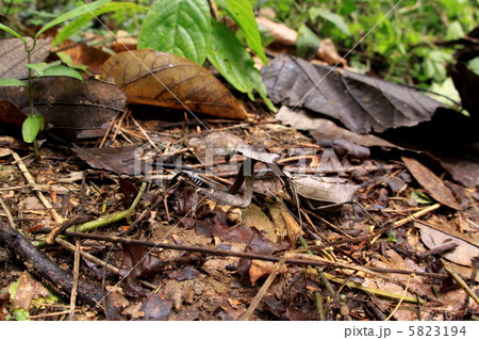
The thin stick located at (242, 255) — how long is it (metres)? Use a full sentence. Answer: In the real world, the longest dimension of the thin stick located at (242, 255) is about 0.180 m.
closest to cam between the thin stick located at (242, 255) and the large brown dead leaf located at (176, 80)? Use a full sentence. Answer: In this photo, of the thin stick located at (242, 255) and the large brown dead leaf located at (176, 80), the one closer to the camera is the thin stick.
